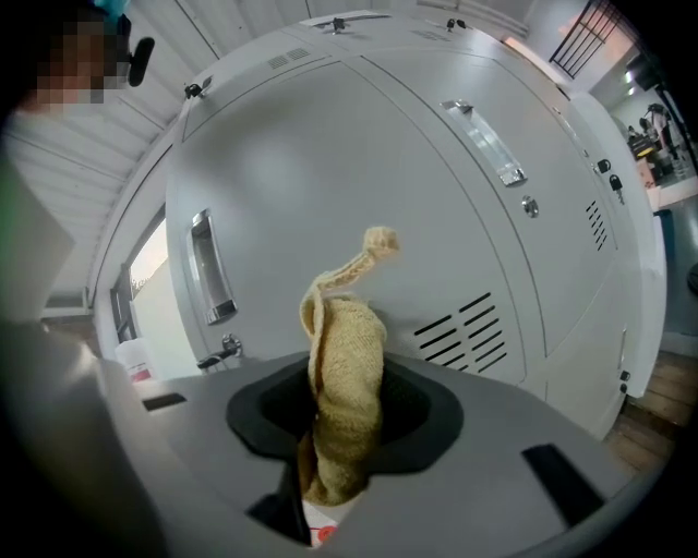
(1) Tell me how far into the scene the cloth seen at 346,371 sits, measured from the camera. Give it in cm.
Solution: 7
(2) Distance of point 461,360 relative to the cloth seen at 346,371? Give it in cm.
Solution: 9
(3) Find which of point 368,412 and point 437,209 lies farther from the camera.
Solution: point 437,209
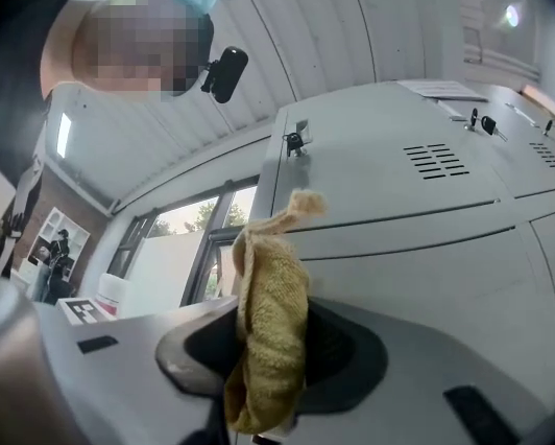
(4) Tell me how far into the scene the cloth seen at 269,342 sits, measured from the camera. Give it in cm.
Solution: 7
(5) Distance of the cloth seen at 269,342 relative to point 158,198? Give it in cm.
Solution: 302
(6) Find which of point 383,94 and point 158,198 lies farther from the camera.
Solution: point 158,198
